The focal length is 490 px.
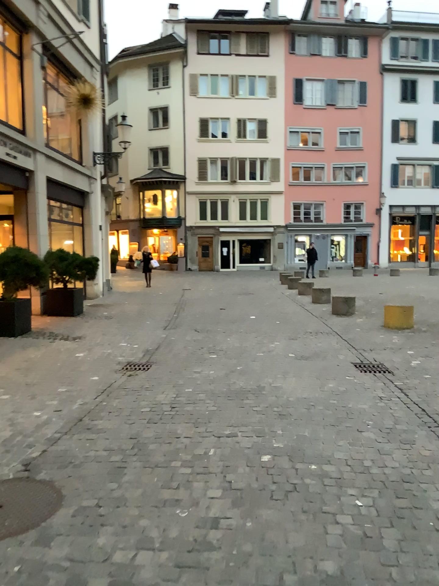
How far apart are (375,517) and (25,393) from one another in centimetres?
369

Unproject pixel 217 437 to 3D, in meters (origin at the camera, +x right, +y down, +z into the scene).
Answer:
(-0.01, 1.15, 3.75)

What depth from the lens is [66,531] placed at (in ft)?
8.23

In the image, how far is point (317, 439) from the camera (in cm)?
367

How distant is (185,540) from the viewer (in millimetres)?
2367

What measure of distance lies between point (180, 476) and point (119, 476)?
15.7 inches

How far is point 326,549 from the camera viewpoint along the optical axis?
7.44ft

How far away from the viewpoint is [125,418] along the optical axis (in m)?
4.25

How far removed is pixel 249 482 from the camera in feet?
9.72

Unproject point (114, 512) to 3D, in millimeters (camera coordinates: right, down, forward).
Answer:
(-569, 1232, 2664)

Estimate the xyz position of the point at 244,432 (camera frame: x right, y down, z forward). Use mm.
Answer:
(205, 1145, 3832)

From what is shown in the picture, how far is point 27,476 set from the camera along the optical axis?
10.5 ft

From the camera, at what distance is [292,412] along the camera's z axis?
4324 millimetres

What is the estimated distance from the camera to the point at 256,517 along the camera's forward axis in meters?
2.56
